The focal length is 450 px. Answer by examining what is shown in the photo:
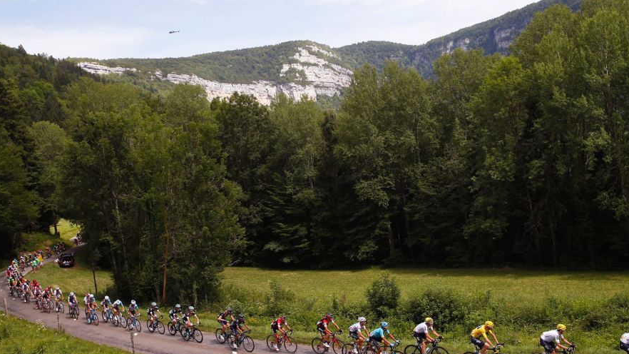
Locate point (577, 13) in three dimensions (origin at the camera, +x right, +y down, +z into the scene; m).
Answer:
(26.83, -16.75, 47.21)

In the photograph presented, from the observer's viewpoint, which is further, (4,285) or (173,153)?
(4,285)

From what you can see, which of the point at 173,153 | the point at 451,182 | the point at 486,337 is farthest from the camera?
the point at 451,182

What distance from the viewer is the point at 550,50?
4060cm

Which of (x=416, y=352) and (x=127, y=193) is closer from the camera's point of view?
(x=416, y=352)

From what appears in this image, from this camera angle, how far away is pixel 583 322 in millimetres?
20263

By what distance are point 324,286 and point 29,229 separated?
5392 cm

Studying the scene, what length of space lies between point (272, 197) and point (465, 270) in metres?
24.5

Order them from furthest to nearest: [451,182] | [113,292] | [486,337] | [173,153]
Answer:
[451,182] → [113,292] → [173,153] → [486,337]

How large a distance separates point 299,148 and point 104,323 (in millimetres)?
31561

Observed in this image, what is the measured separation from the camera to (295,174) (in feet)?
182

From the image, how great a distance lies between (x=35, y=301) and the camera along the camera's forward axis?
3558cm

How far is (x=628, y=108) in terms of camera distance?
35522mm

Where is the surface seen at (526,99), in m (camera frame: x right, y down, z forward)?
(18.70, -6.85, 40.76)

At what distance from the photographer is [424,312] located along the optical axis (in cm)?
2330

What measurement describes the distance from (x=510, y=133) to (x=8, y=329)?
134ft

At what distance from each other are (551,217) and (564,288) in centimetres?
1155

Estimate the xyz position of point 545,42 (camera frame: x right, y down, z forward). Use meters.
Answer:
(20.56, -12.02, 41.17)

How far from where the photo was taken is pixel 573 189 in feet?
128

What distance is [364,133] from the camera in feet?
168

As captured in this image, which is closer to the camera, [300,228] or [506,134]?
[506,134]

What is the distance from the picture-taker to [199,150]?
33.2m

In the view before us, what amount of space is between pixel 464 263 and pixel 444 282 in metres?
11.0
